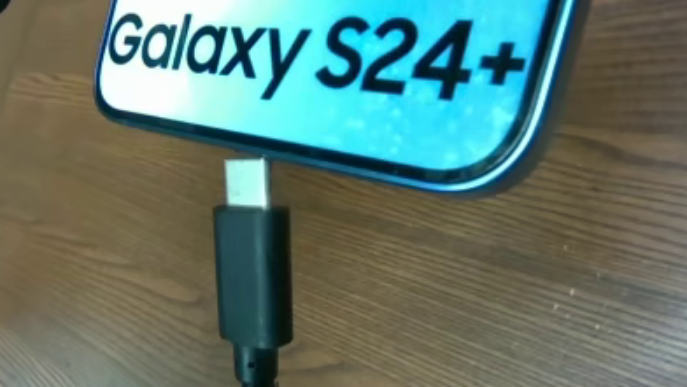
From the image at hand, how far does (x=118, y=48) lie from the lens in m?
0.10

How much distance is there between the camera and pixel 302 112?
3.19 inches

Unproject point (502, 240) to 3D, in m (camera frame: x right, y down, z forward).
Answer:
(0.083, 0.026, 0.316)

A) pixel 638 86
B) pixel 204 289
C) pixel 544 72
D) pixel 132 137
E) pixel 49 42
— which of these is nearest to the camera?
pixel 544 72

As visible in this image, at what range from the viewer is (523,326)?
29.8 cm

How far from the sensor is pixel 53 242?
1.789 feet

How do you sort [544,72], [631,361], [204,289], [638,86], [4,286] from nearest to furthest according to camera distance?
[544,72]
[631,361]
[638,86]
[204,289]
[4,286]

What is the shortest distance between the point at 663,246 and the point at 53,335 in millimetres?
490

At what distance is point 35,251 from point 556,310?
1.647ft

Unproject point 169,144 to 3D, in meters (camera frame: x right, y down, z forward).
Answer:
(-0.154, -0.043, 0.487)

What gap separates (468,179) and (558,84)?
1.4cm

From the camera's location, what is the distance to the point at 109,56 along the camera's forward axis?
0.337ft

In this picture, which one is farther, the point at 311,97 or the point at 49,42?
the point at 49,42

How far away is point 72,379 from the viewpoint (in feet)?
1.55

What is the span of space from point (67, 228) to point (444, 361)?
404 millimetres

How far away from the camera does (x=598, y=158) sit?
0.30 metres

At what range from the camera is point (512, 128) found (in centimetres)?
6.8

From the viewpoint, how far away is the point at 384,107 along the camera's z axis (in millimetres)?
75

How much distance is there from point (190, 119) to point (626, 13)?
29.3cm

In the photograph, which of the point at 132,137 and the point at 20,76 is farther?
the point at 20,76

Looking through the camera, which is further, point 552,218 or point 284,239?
point 552,218

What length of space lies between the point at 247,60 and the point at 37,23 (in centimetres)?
74.7

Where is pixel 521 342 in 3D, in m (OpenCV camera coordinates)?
(0.088, 0.075, 0.296)
